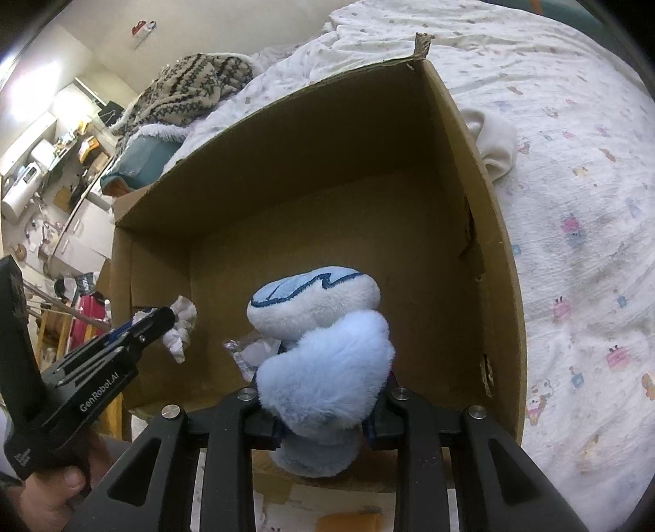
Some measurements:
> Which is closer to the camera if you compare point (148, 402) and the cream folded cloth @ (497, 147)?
the cream folded cloth @ (497, 147)
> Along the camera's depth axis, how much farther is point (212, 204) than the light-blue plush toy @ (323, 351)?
12.1 cm
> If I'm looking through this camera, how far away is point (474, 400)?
13.4 cm
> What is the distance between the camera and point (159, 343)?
20.9 cm
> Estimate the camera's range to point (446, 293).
15.8 cm
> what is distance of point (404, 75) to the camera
8.5 cm
